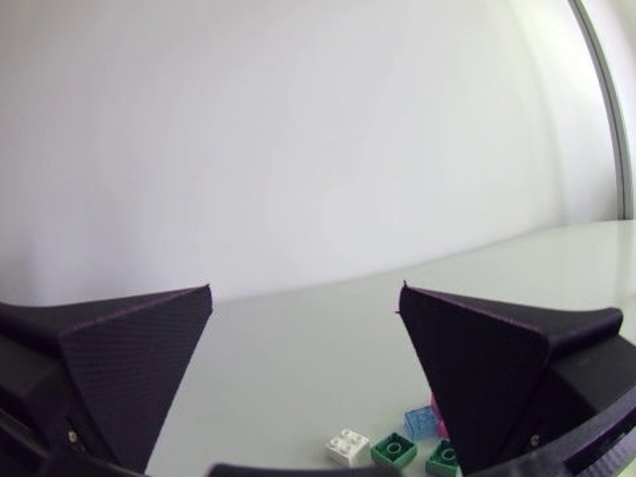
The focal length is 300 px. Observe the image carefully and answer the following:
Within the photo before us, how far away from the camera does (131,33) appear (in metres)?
0.641

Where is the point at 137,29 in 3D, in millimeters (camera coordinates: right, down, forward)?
(-558, -638, 640)

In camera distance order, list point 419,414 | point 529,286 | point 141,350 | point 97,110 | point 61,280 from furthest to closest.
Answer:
point 61,280 → point 97,110 → point 529,286 → point 419,414 → point 141,350

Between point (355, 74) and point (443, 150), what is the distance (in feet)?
1.056

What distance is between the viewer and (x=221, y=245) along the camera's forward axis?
0.777 m

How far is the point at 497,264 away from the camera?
66.6cm

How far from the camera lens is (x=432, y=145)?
2.529 ft

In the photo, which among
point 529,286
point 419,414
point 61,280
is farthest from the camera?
point 61,280

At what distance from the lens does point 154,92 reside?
68.7 centimetres

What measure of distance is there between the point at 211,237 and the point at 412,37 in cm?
82.1

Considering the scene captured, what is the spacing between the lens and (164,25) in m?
0.647

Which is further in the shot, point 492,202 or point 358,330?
point 492,202

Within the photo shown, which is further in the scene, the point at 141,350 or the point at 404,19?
the point at 404,19

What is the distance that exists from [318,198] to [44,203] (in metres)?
0.940

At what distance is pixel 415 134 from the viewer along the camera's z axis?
76.3 centimetres

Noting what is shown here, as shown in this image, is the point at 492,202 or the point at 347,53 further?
the point at 492,202

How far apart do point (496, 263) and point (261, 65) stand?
80.7 centimetres

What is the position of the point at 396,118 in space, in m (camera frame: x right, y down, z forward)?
(0.217, -0.321, 0.752)

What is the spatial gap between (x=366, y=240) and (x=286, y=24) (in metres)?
0.645

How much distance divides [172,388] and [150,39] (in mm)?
971

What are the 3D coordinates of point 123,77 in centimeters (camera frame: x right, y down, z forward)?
(-58.0, -47.3, 66.8)

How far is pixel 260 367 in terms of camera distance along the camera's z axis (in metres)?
0.448

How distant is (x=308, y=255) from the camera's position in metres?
0.797
